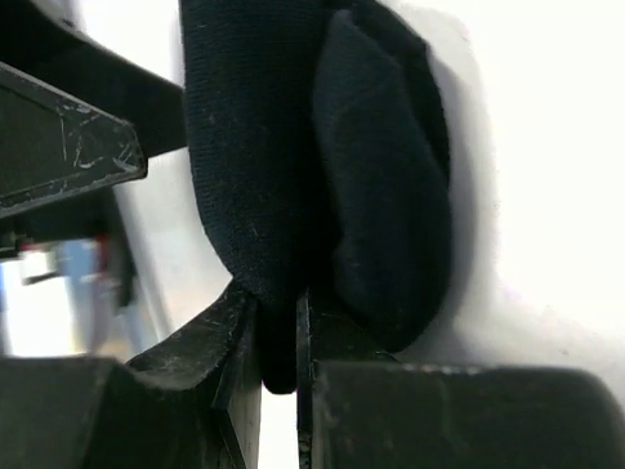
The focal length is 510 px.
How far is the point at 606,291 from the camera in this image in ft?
0.253

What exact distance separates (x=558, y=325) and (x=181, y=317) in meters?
0.242

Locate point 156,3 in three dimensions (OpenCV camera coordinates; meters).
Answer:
(-0.085, -0.126, 0.266)

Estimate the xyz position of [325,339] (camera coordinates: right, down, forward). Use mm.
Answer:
(2, 18, 86)

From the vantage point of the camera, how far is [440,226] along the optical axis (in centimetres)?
9.8

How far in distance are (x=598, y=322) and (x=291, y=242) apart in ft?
0.198

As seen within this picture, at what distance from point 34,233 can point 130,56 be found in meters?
0.163

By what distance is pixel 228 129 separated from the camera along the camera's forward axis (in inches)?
4.40

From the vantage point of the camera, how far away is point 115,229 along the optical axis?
0.406 meters

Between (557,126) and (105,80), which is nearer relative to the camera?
(557,126)

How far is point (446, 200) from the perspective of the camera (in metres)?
0.098

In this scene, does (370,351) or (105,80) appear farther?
(105,80)

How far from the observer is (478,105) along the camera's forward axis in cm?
9.2

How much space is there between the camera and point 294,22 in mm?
107

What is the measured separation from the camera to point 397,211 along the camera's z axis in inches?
3.78

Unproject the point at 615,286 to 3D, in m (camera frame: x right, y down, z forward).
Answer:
(0.045, 0.008, 0.076)

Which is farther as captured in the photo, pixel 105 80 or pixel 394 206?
pixel 105 80

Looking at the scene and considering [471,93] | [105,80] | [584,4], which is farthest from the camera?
[105,80]

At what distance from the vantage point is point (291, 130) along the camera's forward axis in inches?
4.33

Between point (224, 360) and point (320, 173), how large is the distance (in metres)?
0.051

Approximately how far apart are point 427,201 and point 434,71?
2.7 centimetres

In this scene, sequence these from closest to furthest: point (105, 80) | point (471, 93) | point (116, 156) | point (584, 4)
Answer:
1. point (584, 4)
2. point (471, 93)
3. point (116, 156)
4. point (105, 80)

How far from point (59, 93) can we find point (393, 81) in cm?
8.0
